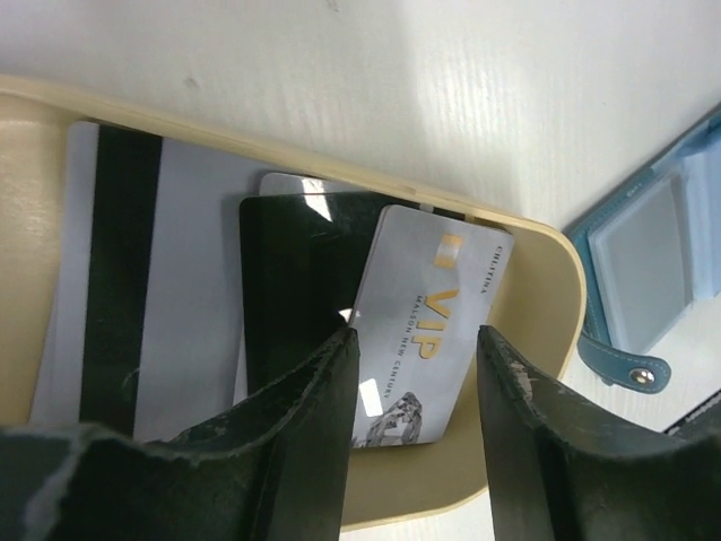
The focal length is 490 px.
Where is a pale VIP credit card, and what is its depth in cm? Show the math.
Position in the image: (436, 256)
Edge pixels: (379, 445), (450, 219)
Apparent size = √((450 − 379)² + (445 − 219)²) = 237 px
Actual size ≈ 8.3 cm
Depth = focal length × actual size ÷ apparent size = 490 × 8.3 ÷ 237 = 17.2 cm
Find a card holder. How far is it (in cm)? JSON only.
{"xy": [672, 236], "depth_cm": 24.2}
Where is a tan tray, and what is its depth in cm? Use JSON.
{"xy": [3, 115], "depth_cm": 10.3}
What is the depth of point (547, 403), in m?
0.084
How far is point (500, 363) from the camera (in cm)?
10.6
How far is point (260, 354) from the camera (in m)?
0.142
